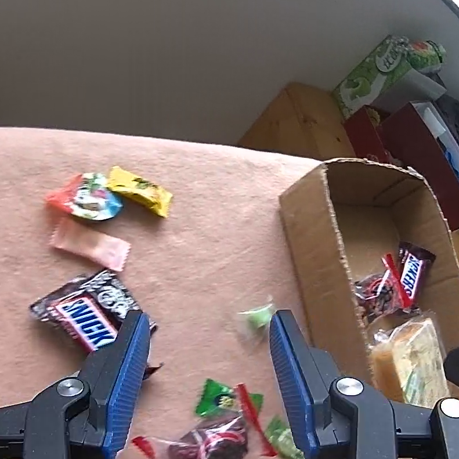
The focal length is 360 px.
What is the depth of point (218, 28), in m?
0.657
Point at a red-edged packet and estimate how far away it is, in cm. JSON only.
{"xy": [210, 445], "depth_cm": 17.5}
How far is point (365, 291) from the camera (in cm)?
27.5
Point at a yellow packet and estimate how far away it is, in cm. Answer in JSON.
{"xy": [141, 189], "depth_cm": 24.1}
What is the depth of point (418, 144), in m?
0.713
